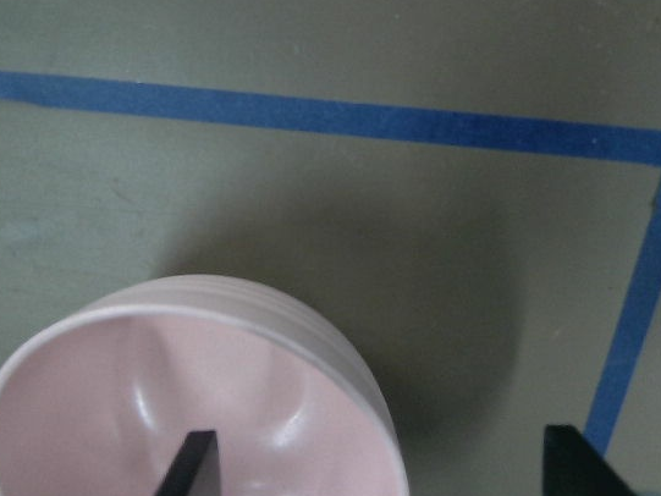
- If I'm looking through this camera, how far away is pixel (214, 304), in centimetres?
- About 13.8 centimetres.
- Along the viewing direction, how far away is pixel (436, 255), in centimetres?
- About 18.1 centimetres.
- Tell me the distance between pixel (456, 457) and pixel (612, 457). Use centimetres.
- About 5.6 centimetres.
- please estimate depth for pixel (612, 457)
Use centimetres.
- About 20.5 centimetres.
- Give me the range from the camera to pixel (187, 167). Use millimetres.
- About 179 millimetres.
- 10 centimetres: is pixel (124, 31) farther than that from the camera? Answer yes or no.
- Yes.
